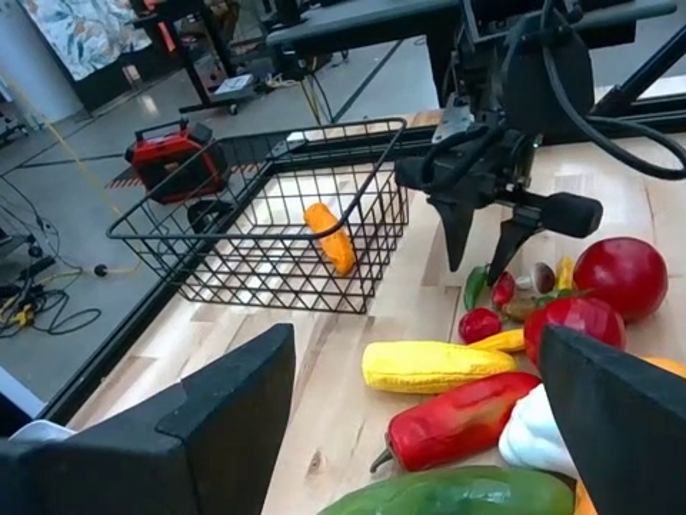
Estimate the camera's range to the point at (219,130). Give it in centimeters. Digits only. 372
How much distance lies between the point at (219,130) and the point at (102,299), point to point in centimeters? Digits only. 184
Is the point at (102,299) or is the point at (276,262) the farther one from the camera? point at (102,299)
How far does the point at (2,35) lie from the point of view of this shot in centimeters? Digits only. 492
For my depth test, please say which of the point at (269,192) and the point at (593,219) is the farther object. point at (269,192)
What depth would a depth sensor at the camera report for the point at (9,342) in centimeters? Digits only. 230
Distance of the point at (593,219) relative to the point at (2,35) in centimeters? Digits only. 624
